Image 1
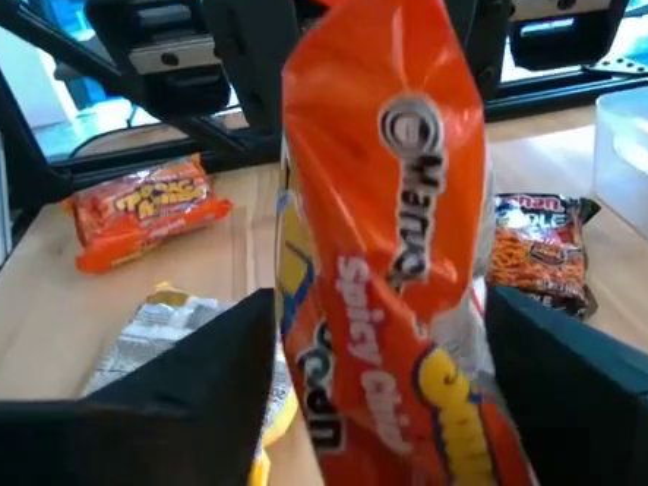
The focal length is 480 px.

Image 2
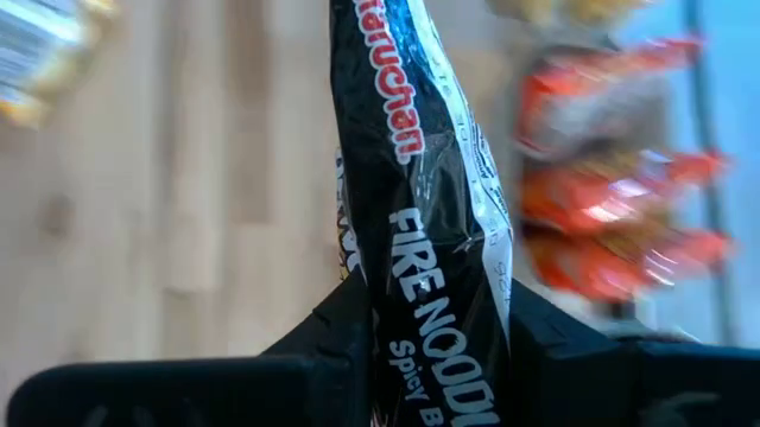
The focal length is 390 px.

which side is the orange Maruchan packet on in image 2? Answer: right
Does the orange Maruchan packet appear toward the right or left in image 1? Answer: left
